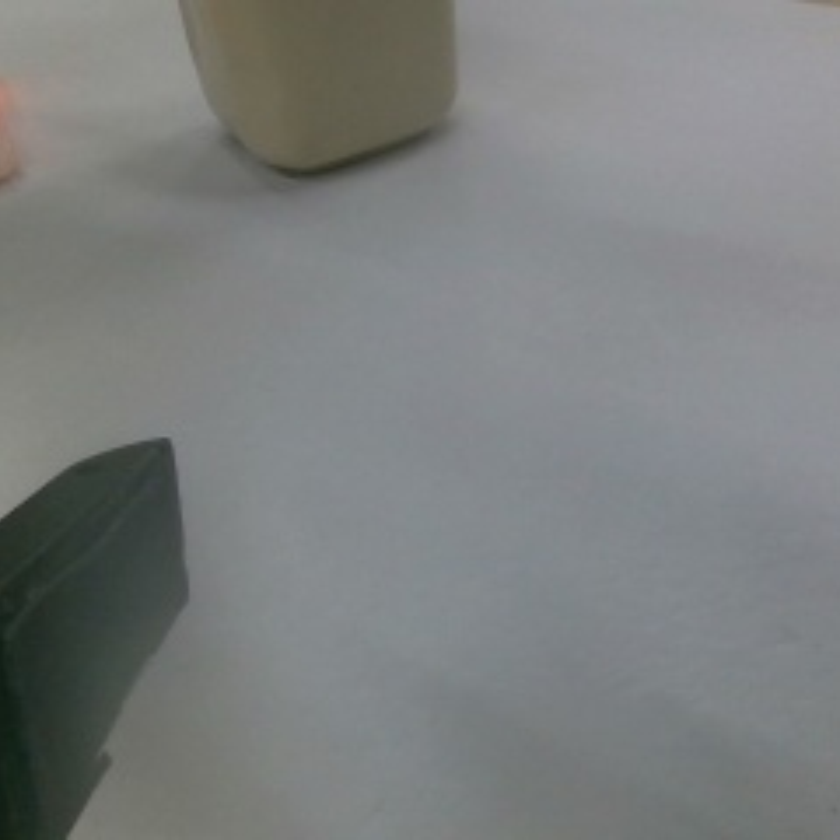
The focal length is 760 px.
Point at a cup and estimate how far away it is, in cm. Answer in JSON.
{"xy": [320, 82], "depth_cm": 24.0}
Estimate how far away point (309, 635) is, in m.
0.14
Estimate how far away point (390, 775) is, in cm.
12.2
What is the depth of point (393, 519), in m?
0.16
